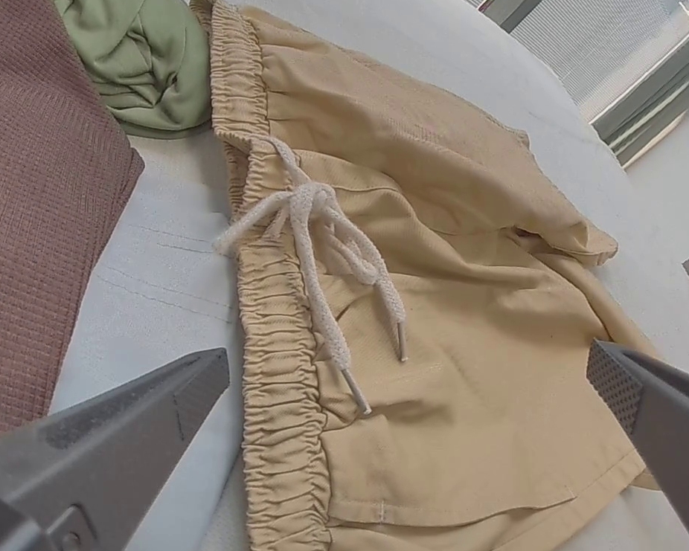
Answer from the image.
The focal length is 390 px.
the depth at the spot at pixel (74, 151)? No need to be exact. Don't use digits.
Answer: Thirteen centimetres.
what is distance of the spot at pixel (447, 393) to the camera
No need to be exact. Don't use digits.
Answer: Twenty-one centimetres.
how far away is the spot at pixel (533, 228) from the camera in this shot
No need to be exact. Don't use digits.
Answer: Twenty-nine centimetres.
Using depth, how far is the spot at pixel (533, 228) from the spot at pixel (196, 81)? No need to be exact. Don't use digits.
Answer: Twenty-six centimetres.
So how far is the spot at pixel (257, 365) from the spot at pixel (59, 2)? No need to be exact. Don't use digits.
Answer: Nineteen centimetres.
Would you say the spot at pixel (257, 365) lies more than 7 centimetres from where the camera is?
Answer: Yes.
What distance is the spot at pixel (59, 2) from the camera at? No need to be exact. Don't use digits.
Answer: Fourteen centimetres.
